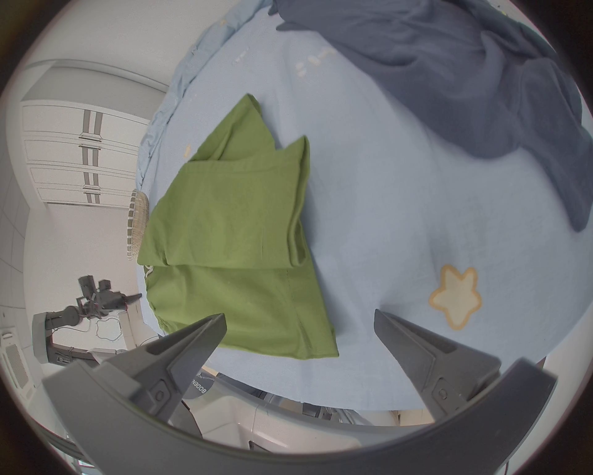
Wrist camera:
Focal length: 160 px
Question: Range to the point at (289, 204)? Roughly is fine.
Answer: Approx. 0.11 m.

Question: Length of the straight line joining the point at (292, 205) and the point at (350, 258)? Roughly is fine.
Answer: Approx. 0.05 m.

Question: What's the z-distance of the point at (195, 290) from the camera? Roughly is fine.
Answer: Approx. 0.18 m.

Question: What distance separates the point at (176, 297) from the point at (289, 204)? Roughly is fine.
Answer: Approx. 0.23 m.

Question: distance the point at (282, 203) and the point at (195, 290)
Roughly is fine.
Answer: Approx. 0.17 m.

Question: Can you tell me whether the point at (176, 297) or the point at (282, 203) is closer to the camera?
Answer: The point at (282, 203).

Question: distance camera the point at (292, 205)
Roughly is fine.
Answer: Approx. 0.11 m.

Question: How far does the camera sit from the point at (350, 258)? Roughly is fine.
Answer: Approx. 0.10 m.

